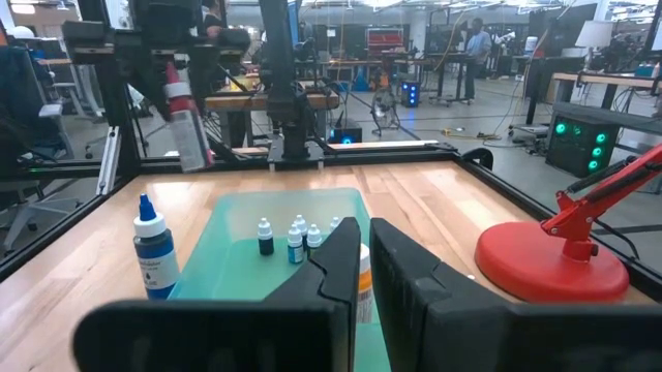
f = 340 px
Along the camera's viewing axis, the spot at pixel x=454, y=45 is 168.0 in out.
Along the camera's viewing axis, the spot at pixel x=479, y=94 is 193.2 in out.
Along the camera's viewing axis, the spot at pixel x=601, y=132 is 122.2 in out.
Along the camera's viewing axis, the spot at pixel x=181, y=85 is 13.9 in out.
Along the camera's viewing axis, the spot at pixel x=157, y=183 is 26.9 in out.
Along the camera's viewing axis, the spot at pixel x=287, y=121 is 28.5 in out.
